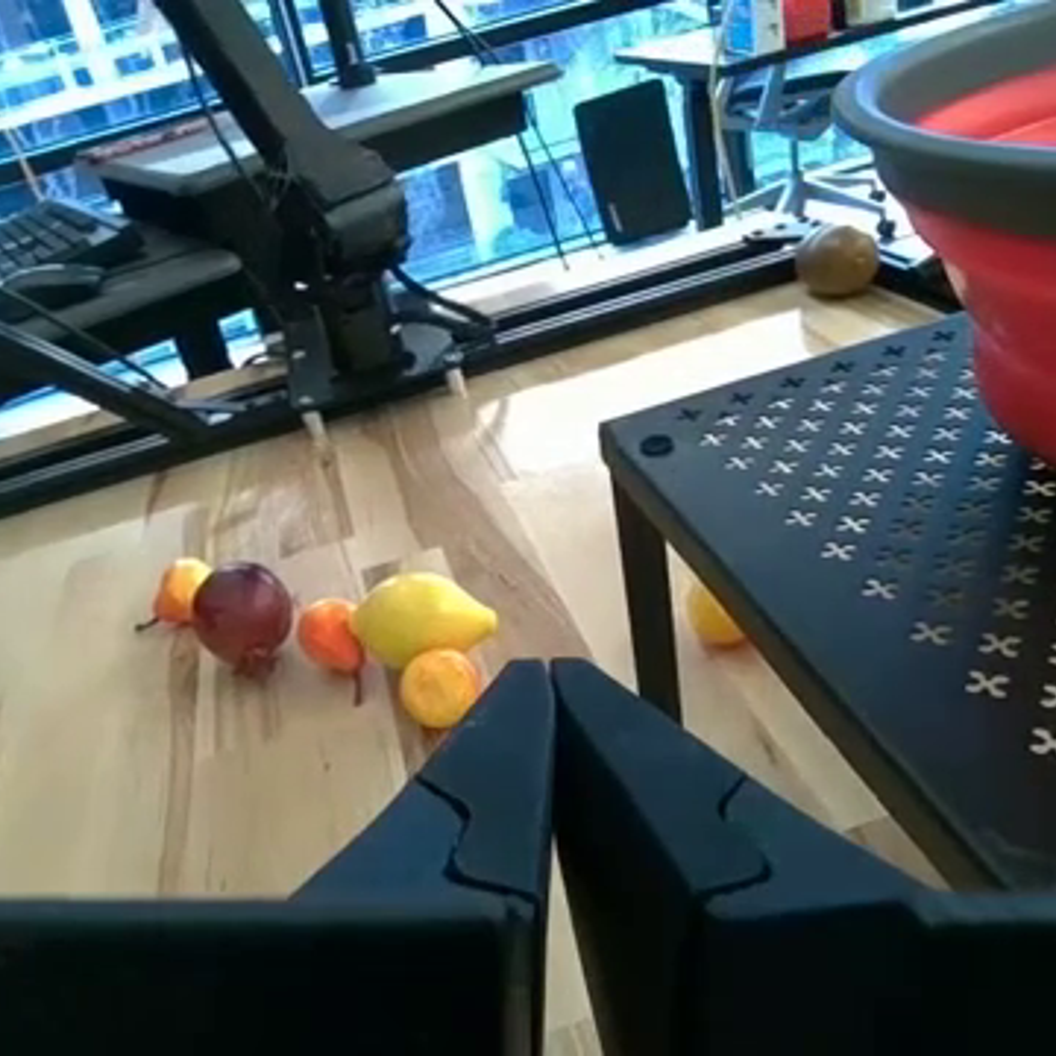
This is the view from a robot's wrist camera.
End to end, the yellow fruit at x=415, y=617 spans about 5.2 centimeters.
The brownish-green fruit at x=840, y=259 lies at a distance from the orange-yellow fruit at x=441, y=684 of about 46.8 centimeters.
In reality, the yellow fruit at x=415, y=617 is 3.4 centimeters wide.
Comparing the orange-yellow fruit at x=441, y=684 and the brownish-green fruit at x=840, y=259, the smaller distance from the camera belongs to the orange-yellow fruit.
